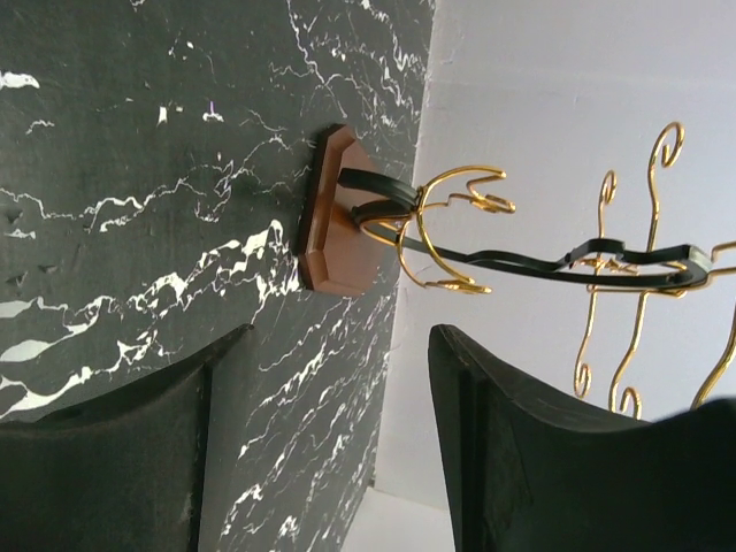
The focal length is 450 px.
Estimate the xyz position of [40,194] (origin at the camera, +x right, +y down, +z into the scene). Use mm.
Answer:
(-100, -26, 137)

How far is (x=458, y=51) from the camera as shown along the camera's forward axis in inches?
28.13

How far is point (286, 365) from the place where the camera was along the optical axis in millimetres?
355

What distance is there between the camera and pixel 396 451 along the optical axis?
2.929 feet

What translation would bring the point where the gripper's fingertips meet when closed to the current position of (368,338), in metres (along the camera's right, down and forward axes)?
(0.008, 0.064, 0.480)

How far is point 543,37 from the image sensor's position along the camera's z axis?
0.683m

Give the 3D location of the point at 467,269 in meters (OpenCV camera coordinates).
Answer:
(0.170, -0.018, 0.782)

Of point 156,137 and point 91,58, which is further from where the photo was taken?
point 156,137

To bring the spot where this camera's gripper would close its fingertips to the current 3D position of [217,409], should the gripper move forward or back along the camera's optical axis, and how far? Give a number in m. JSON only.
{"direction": "back", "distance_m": 0.039}

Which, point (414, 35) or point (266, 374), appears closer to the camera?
point (266, 374)

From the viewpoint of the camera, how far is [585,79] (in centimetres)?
68.0

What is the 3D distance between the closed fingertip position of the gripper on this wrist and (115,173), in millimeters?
101

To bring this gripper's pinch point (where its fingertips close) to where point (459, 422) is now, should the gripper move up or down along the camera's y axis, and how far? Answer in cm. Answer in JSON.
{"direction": "down", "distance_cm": 1.9}

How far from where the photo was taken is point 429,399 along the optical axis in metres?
0.851

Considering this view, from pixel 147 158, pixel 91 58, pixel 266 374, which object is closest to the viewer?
pixel 91 58

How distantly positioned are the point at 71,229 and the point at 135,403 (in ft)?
0.319

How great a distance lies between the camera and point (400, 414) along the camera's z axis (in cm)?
87.3

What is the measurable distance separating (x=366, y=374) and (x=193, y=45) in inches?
21.00

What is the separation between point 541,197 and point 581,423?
73.0cm

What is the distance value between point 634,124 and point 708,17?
0.159 meters

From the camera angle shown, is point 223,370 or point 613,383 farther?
point 613,383

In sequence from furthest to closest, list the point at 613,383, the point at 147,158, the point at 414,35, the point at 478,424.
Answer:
the point at 613,383, the point at 414,35, the point at 147,158, the point at 478,424

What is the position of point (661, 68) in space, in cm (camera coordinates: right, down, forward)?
(42.7, -30.9, 65.2)

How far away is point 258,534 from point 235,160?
11.50 inches

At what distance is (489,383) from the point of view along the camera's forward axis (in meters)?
0.091

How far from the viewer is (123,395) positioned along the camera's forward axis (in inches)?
3.37

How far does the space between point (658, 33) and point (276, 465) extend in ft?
2.488
